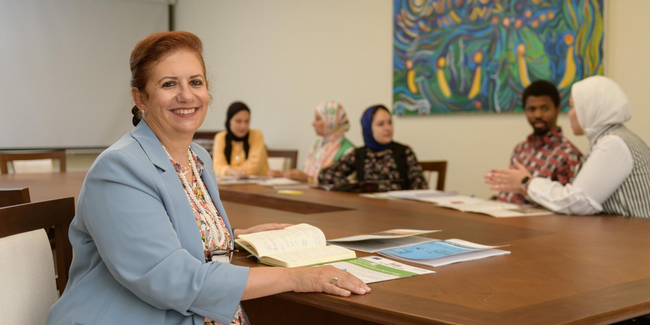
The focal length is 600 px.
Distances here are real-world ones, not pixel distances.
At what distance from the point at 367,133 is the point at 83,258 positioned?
2949 mm

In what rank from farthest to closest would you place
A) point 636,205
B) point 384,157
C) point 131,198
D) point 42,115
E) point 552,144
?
point 42,115 → point 384,157 → point 552,144 → point 636,205 → point 131,198

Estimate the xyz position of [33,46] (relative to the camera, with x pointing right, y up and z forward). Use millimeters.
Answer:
(-3140, 1252, 6406)

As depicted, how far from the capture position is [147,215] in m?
1.16

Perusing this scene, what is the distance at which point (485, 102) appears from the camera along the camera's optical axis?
165 inches

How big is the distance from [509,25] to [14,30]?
5.09 m

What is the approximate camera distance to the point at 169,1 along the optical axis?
7340 millimetres

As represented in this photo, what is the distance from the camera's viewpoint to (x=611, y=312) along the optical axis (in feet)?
3.56

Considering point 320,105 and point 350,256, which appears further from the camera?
point 320,105

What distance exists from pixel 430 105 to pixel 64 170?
2.94 metres

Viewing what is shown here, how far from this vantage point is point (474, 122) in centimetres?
432

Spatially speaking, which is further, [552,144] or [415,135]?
[415,135]

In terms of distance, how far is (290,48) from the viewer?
598 cm

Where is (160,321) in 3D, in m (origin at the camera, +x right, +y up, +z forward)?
(-0.34, -0.32, 1.22)

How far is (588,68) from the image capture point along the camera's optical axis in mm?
3594

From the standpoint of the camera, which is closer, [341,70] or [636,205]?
[636,205]

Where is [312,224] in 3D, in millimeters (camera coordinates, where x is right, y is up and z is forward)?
(-45, -216, 2074)

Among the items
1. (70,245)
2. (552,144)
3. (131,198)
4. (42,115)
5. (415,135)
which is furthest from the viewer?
(42,115)

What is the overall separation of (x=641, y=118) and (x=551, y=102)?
22.6 inches

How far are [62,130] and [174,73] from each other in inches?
231

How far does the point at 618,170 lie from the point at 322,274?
1638mm

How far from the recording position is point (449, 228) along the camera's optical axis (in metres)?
2.03

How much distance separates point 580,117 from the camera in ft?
8.48
